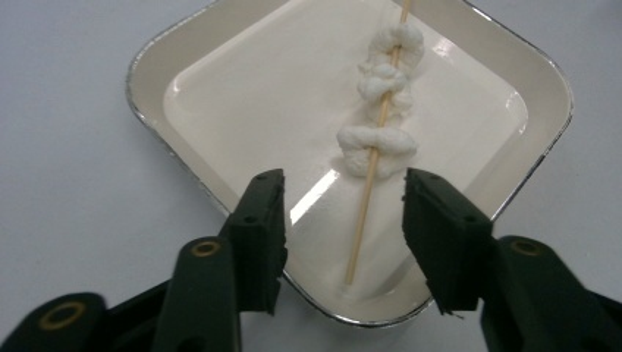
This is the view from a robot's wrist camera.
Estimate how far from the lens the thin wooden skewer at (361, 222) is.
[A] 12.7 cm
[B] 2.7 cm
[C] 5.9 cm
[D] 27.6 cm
A
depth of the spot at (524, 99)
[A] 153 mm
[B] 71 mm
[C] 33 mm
A
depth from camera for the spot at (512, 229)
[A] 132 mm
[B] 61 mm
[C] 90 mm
A
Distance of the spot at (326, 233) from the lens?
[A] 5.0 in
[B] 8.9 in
A
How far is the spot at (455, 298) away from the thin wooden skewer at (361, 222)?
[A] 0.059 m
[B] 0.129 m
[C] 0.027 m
A
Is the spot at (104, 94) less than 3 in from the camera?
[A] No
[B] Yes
A
